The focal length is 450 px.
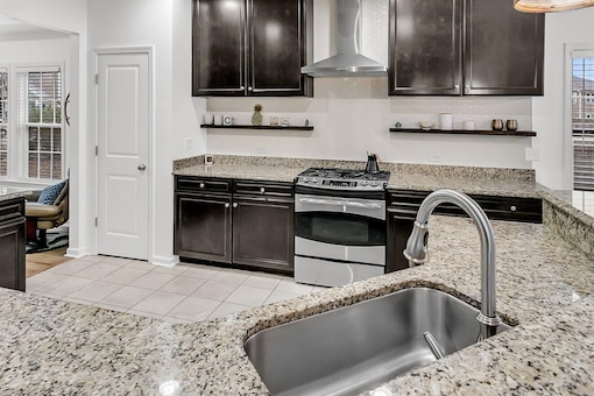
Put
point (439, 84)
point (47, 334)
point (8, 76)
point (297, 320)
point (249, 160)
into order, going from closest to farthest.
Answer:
point (47, 334) < point (297, 320) < point (439, 84) < point (249, 160) < point (8, 76)

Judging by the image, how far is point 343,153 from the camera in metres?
4.66

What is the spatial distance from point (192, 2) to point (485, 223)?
14.4 feet

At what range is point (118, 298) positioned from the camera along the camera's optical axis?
3756 mm

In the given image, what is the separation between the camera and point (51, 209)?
529cm

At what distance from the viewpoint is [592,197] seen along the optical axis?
7.40 ft

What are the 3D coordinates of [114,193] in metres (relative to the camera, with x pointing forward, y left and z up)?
(4.74, 1.90, 0.04)

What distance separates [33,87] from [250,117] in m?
3.75

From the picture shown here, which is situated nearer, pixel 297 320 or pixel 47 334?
pixel 47 334

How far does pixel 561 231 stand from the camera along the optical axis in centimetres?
208

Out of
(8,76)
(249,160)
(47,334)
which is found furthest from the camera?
(8,76)

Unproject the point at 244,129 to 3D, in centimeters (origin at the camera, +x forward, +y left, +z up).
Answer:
(498, 58, 75)

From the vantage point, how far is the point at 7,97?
6662 millimetres

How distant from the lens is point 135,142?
4.60m

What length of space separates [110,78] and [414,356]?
4.29 meters

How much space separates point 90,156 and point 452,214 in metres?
3.62

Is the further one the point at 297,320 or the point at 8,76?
the point at 8,76

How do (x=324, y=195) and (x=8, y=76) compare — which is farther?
(x=8, y=76)

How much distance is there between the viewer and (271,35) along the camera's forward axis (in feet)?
14.5

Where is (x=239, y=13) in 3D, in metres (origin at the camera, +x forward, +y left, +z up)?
(4.50, 0.57, 1.84)

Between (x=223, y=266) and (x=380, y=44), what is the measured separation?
8.79ft

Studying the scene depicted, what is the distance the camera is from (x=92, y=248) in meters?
4.85

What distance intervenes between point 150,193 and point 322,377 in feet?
12.2
